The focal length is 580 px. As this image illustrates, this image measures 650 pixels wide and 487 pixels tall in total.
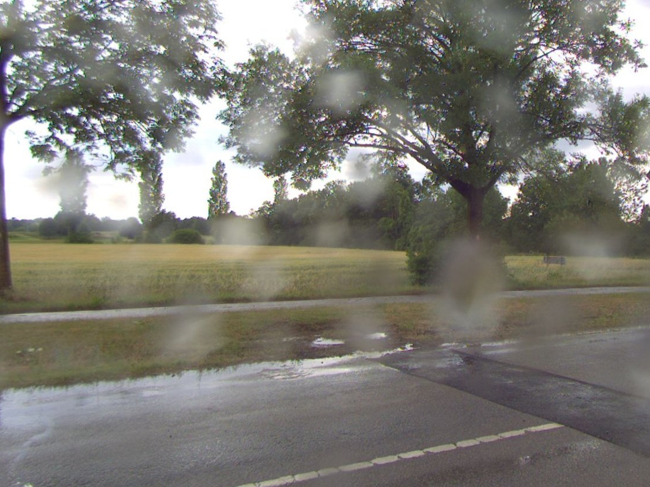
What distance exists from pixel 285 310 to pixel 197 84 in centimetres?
571

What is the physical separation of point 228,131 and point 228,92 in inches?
190

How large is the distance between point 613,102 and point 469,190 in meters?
5.69

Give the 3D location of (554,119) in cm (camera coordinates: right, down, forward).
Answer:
(815, -426, 1970)

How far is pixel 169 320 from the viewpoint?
414 inches

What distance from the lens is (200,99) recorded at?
14.1 metres

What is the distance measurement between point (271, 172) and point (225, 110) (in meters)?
2.73

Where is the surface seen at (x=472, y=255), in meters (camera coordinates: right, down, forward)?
(5.21, 0.42, 19.96)

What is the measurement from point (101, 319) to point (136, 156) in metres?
7.42

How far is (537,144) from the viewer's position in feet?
73.5

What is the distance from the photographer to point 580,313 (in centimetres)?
1135

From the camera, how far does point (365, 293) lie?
52.2 feet

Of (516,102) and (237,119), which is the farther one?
(516,102)

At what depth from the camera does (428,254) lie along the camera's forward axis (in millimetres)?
18952

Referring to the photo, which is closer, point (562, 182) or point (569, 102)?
point (569, 102)

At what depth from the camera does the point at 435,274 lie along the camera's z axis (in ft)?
63.0

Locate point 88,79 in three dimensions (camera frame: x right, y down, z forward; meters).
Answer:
(-4.48, -3.03, 11.49)

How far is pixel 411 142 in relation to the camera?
18813 mm

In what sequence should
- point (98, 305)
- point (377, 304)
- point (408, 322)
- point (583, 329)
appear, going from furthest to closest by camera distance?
point (98, 305), point (377, 304), point (408, 322), point (583, 329)

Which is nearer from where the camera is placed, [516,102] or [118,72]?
[118,72]

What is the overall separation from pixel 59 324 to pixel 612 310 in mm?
10441

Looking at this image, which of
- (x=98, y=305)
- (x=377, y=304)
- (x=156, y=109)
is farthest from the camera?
(x=156, y=109)

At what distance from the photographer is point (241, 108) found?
58.8ft
